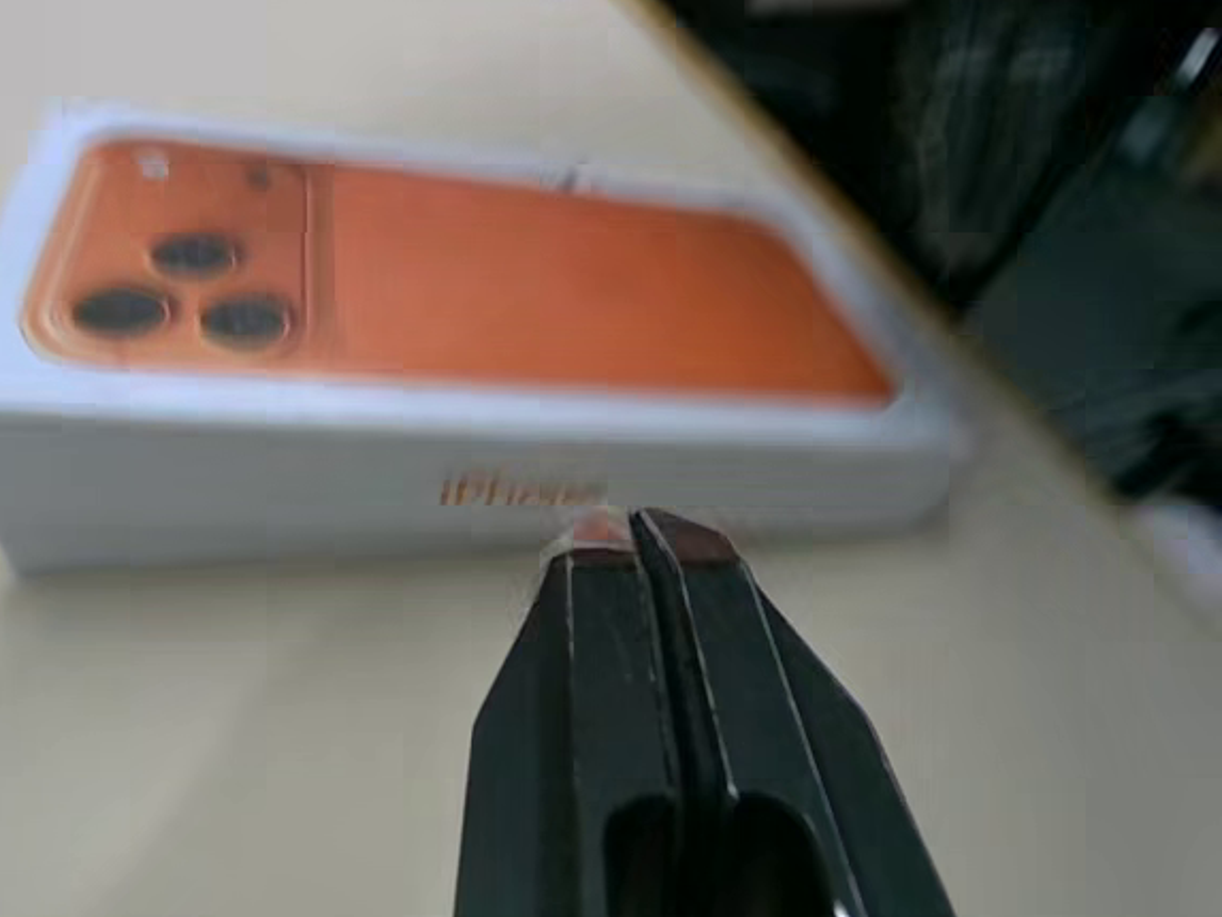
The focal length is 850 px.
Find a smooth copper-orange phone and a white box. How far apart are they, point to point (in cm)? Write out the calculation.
Smooth copper-orange phone: at (190, 259), depth ≈ 13.8 cm
White box: at (237, 429), depth ≈ 12.1 cm
Offset in the image plane ≈ 3.2 cm
Depth offset = 13.8 − 12.1 = 1.7 cm
Straight-line distance = √(offset in the image plane² + depth offset²) = √(3.2² + 1.7²) = 3.6 cm
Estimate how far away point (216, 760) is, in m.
0.120
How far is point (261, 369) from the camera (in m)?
0.127
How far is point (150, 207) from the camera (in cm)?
14.4
